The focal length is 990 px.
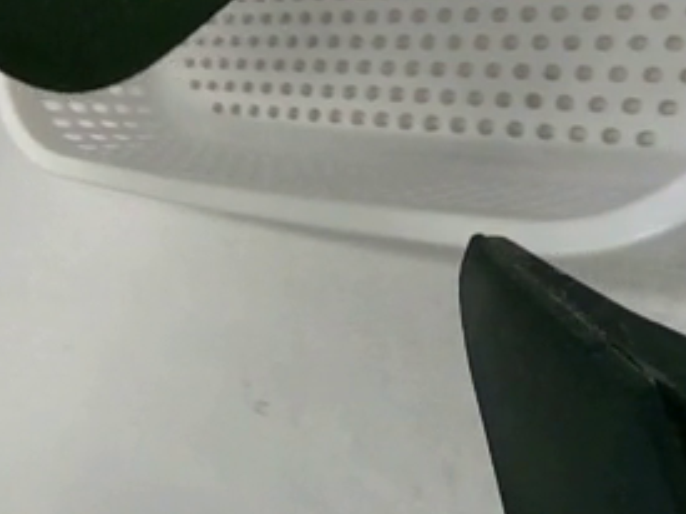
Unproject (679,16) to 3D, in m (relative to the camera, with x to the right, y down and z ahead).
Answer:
(0.109, -0.079, 0.327)

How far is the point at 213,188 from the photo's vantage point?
345mm

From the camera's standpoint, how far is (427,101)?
0.387 meters

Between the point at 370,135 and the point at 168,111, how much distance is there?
0.122m

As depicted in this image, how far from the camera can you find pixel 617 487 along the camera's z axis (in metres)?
0.096

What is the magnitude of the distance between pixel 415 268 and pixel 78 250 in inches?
8.63

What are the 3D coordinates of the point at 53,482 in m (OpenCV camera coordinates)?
(-0.156, 0.121, 0.534)

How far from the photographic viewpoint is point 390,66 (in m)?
0.398

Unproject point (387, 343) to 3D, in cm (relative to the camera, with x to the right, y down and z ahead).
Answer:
(1.7, 3.3, 40.2)

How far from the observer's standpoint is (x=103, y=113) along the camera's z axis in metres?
0.454

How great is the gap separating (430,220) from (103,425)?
11.19 inches

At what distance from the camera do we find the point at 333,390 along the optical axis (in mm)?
419

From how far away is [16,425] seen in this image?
22.00 inches

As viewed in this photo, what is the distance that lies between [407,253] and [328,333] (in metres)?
0.052

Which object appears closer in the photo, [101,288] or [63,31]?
[63,31]

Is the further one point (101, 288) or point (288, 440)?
point (101, 288)

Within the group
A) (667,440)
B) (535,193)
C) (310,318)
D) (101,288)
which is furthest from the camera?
(101,288)

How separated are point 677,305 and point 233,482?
213mm

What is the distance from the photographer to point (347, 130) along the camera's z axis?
0.411m

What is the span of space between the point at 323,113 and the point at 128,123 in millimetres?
102

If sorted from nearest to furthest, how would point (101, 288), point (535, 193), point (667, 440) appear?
point (667, 440), point (535, 193), point (101, 288)

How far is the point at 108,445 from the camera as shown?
1.663 ft
